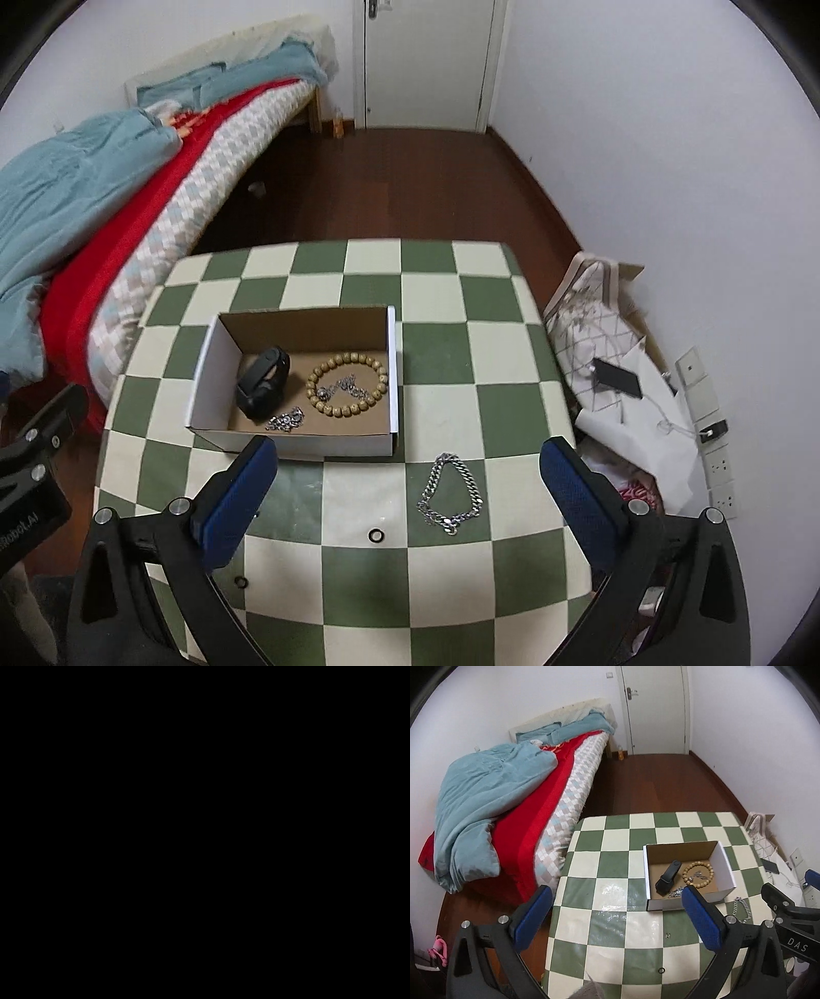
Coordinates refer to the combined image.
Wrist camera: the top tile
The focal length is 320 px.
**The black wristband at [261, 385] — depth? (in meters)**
0.256 meters

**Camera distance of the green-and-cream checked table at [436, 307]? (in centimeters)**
36.3 centimeters

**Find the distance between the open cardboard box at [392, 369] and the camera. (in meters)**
0.240 meters

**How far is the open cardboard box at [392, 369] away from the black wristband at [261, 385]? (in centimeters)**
11.9 centimeters

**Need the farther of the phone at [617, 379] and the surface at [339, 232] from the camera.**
the surface at [339, 232]

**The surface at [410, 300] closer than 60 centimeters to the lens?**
yes

